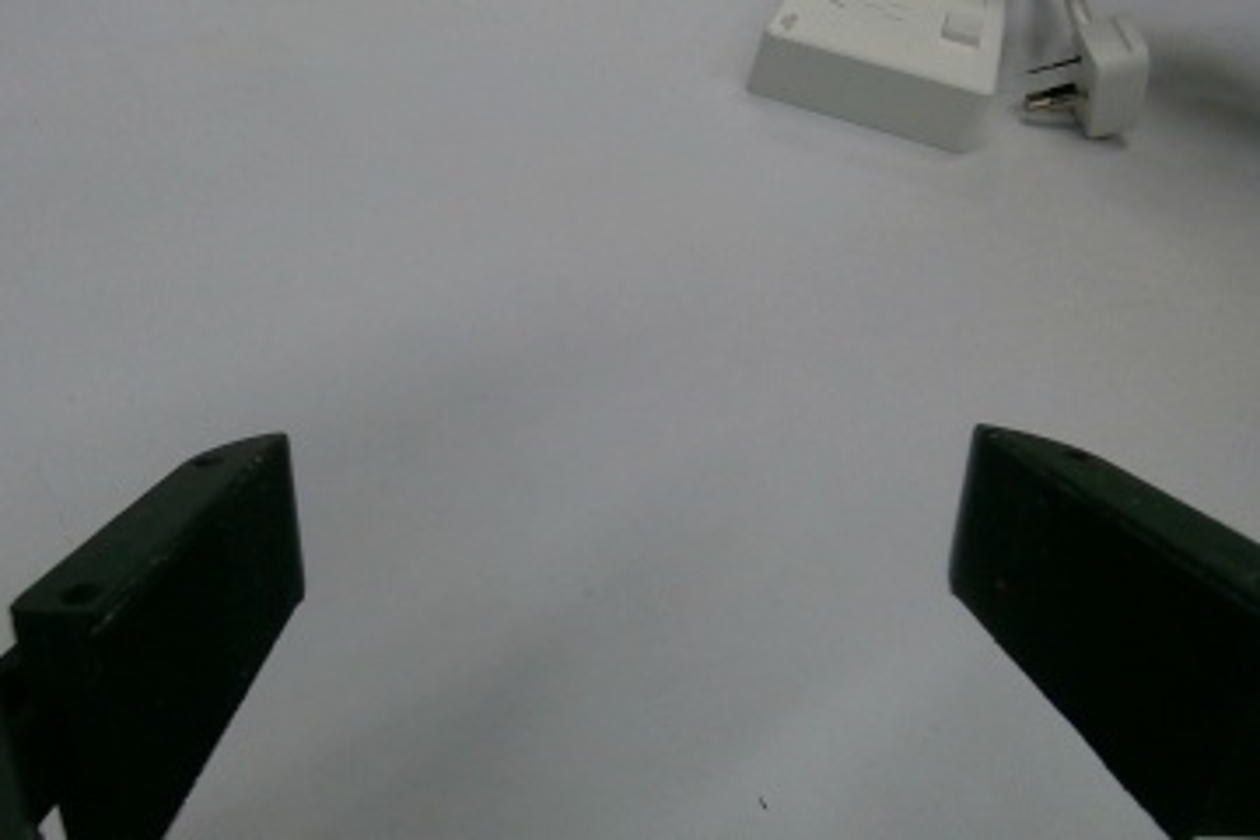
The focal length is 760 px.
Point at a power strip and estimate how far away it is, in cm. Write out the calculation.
Pixel: (883, 61)
Opposite edges: (754, 75), (995, 75)
Size in pixels = 995 - 754 = 241 px
Physical size ≈ 8.7 cm
Depth = focal length * physical size / size in pixels = 760 * 8.7 / 241 = 27.4 cm
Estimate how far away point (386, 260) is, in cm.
22.5
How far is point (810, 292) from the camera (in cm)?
23.1
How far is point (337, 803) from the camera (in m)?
0.135
